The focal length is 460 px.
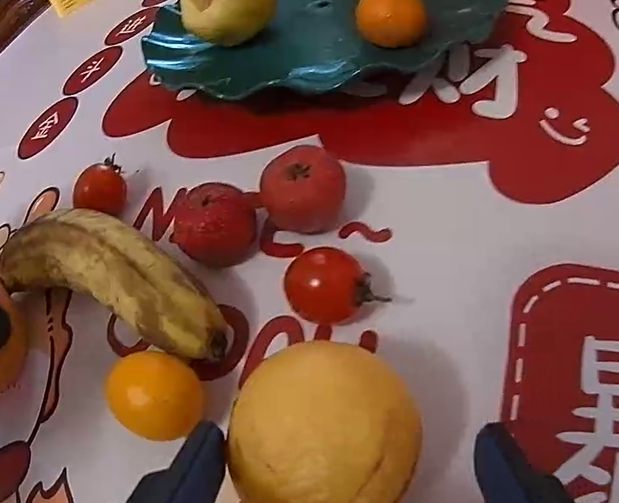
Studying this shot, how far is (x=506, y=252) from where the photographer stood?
161 millimetres

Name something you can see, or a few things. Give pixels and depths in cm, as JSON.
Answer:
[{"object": "browned banana", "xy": [113, 276], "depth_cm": 15.7}, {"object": "green leaf plate", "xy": [327, 54], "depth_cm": 24.3}, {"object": "mandarin", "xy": [391, 15], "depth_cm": 21.6}]

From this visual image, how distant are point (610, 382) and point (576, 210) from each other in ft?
0.244

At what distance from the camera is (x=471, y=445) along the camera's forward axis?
5.02 inches

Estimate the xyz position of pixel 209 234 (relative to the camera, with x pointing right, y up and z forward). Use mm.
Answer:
(-38, 7, 169)

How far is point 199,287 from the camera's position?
0.156m

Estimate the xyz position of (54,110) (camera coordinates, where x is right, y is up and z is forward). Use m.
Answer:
(-0.204, 0.118, 0.308)

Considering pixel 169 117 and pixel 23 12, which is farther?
pixel 23 12

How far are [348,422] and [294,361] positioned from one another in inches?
0.84

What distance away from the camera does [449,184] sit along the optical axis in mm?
184

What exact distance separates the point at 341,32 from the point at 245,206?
148 mm

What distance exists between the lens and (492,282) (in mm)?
156

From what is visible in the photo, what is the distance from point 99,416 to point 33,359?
0.181 feet

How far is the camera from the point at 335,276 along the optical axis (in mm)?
147

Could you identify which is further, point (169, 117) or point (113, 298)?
point (169, 117)

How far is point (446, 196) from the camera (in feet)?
0.593

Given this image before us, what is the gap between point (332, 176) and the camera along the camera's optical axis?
16.7cm

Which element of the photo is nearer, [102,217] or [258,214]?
[102,217]
